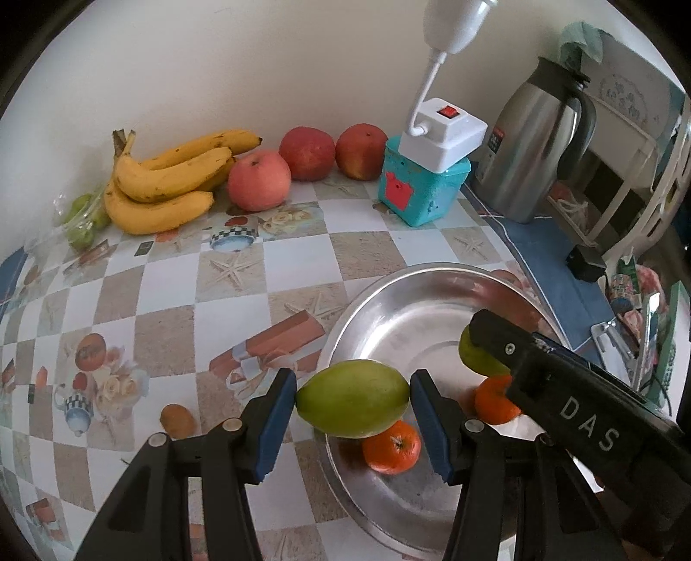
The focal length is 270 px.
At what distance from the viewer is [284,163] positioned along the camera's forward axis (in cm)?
25.2

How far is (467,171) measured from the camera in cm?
24.0

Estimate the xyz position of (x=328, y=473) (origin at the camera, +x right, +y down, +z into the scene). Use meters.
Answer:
(-0.012, 0.094, 0.126)

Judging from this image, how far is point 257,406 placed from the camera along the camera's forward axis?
8.8 cm

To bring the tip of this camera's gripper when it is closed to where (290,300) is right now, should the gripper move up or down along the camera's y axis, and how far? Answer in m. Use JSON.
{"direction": "up", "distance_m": 0.038}

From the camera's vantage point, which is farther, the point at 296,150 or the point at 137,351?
the point at 296,150

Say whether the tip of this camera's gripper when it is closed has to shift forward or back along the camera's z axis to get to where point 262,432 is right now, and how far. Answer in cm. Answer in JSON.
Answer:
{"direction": "back", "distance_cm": 5.6}

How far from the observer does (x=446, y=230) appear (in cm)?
29.6

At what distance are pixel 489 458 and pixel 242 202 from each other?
29.0 cm

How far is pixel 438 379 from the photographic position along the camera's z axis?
19.6cm

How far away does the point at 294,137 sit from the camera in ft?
0.914

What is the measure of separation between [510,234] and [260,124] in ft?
1.275

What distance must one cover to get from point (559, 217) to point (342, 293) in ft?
1.602

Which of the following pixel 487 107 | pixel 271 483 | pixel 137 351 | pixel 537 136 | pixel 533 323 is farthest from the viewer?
pixel 487 107

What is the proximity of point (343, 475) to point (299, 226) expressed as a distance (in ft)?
0.756

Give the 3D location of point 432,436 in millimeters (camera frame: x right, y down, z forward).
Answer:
(29, 47, 83)

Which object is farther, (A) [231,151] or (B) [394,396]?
(A) [231,151]

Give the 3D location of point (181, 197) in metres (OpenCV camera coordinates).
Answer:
(-0.187, -0.118, 0.234)

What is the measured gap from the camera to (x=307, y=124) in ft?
1.062

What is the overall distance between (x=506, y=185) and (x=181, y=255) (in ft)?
1.429

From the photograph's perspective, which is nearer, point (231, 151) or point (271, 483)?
point (271, 483)

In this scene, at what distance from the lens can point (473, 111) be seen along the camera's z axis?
1.146 feet

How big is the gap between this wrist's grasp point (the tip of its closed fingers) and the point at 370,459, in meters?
0.062

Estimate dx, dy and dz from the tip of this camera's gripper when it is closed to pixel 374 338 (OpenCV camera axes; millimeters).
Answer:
(19, -8, 71)

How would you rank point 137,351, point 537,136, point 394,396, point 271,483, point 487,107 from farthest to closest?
1. point 487,107
2. point 537,136
3. point 137,351
4. point 271,483
5. point 394,396

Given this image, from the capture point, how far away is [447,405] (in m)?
0.088

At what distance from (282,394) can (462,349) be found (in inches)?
3.98
